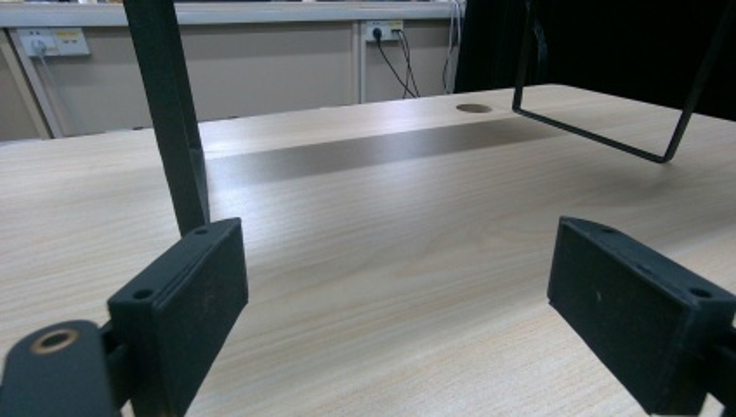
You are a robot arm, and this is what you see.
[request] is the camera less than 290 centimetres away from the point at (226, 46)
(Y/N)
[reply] Y
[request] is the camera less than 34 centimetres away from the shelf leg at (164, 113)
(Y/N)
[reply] Y
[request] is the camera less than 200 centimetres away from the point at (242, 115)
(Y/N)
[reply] Y
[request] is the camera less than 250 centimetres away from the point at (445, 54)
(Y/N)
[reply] Y
